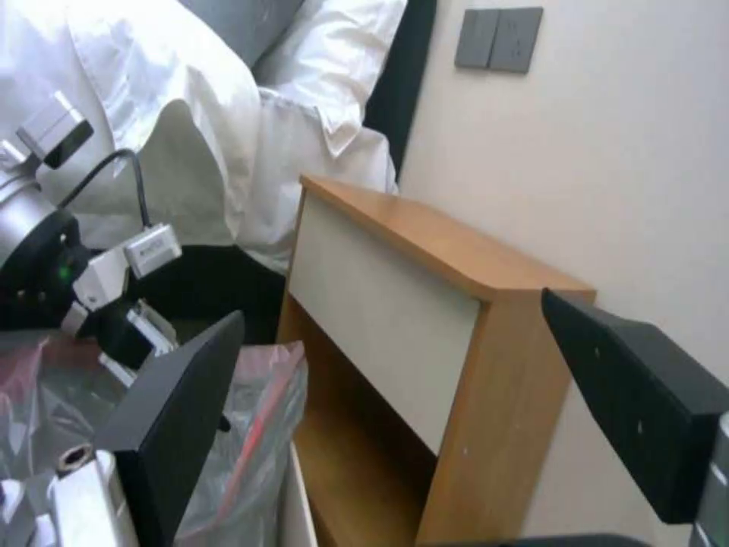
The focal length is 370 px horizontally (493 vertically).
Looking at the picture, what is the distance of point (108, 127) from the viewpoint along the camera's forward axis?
1.535 ft

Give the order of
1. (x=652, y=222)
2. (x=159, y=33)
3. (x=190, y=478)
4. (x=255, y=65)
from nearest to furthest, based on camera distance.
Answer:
(x=190, y=478)
(x=159, y=33)
(x=652, y=222)
(x=255, y=65)

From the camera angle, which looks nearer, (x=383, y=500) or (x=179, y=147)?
(x=179, y=147)

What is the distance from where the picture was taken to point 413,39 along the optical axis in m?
0.85

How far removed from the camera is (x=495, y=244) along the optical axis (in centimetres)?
66.5

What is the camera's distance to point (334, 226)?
57.1 cm

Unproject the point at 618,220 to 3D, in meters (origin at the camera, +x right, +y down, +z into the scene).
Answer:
(0.400, -0.066, 0.576)

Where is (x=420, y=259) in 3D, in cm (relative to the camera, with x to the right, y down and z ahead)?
(6.3, -1.5, 42.0)

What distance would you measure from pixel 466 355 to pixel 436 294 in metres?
0.06

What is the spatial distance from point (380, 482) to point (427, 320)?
1.128ft

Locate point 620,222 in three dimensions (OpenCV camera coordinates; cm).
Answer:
(40.2, -6.4, 57.3)

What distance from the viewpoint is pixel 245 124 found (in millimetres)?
536

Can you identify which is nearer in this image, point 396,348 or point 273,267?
point 396,348

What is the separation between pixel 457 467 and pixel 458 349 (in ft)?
0.38

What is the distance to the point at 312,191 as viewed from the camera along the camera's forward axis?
0.60 meters

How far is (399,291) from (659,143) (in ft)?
1.41

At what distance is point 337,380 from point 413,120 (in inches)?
19.67

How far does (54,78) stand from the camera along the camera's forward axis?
1.427 feet

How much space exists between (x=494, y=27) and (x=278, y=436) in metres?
0.71

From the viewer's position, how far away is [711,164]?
1.627 feet

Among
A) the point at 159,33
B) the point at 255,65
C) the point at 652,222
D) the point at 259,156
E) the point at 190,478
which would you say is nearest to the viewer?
the point at 190,478

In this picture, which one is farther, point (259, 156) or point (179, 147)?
point (259, 156)

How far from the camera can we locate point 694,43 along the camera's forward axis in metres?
0.51
